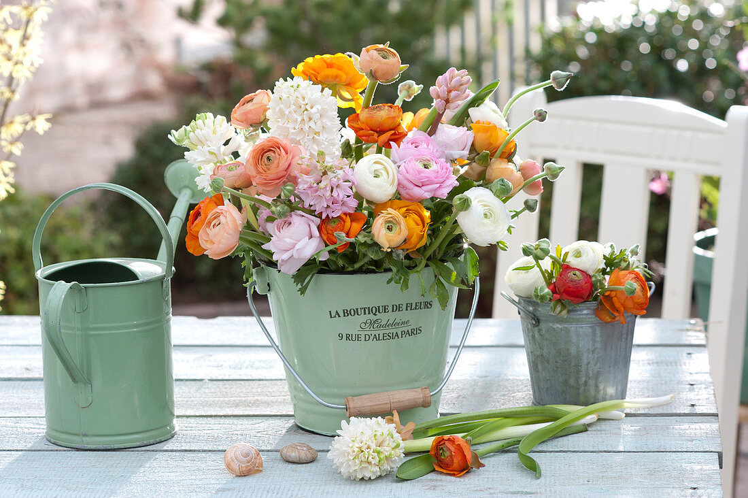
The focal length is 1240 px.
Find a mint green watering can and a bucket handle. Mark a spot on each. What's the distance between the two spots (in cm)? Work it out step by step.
Mint green watering can: at (111, 334), depth ≈ 119.6 cm
Bucket handle: at (377, 398), depth ≈ 121.4 cm
Gap in the image plane ≈ 26.5 cm
Depth gap = 121.4 - 119.6 = 1.8 cm
Total distance = sqrt(gap in the image plane^2 + depth gap^2) = sqrt(26.5^2 + 1.8^2) = 26.6 cm
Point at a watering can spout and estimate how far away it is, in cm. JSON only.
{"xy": [184, 198], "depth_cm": 135.1}
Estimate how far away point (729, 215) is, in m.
1.73
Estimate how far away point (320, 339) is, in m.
1.22
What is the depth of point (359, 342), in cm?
121.3
